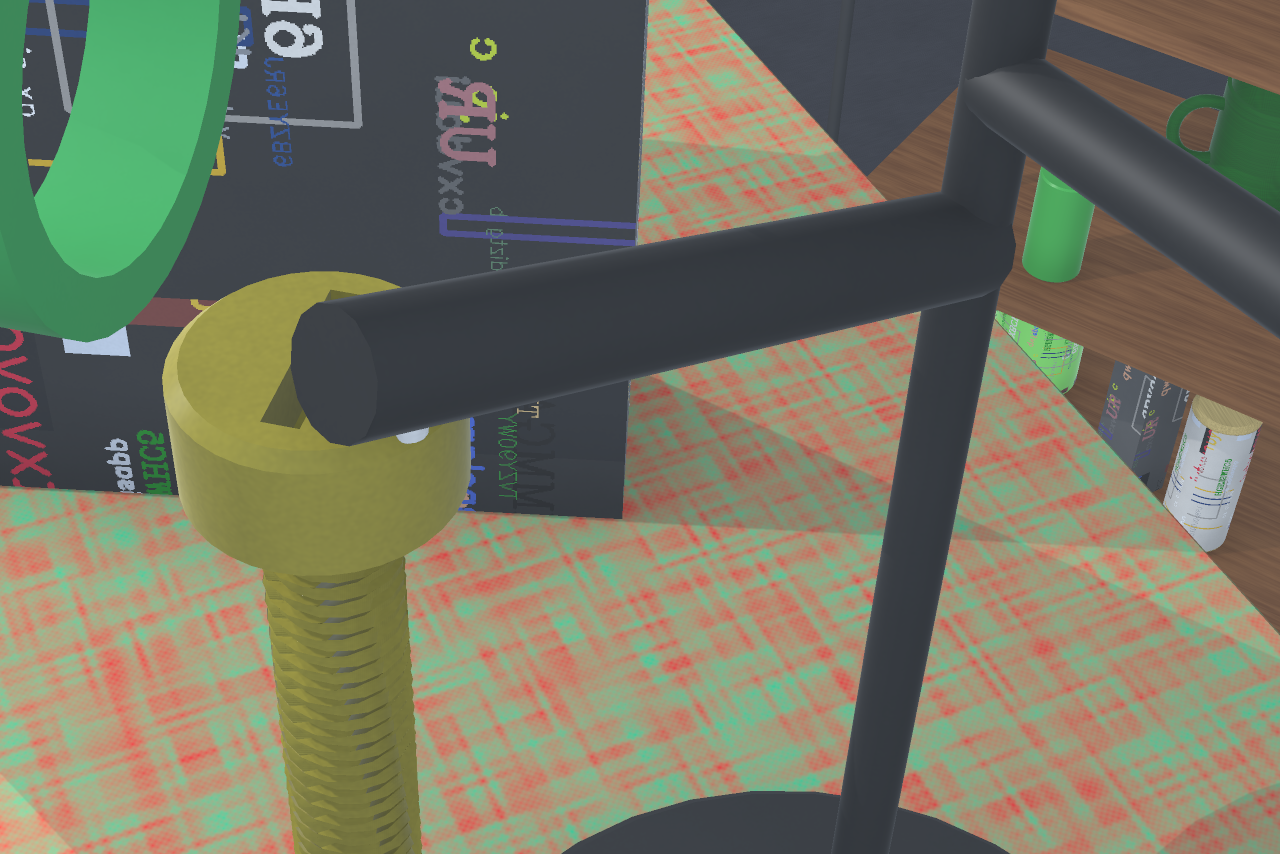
Query: Distance from camera to the bolt near (316, 529): does it exceed 12 cm?
Result: Yes
Query: Find the distance between pixel (1124, 431) and the camera. Tell me briefly.
Result: The camera is 166.3 cm from pixel (1124, 431).
Query: Okay, how far behind pixel (380, 138) does pixel (648, 233) sit? Tell me briefly.
Result: Roughly 16.1 cm farther from the camera.
Query: depth of pixel (438, 212)
Tell me briefly.
Result: 46.5 cm from the camera.
Query: Along the camera's optical axis, how much farther is pixel (766, 600) than pixel (856, 219)? Tell me briefly.
Result: 27.2 cm farther.
Query: Let me know the depth of pixel (391, 114). Tell me briefly.
Result: Roughly 44.8 cm from the viewpoint.
Query: need distance the bolt near (316, 529) to pixel (391, 114)
Tell me briefly.
Result: 25.3 cm or so.
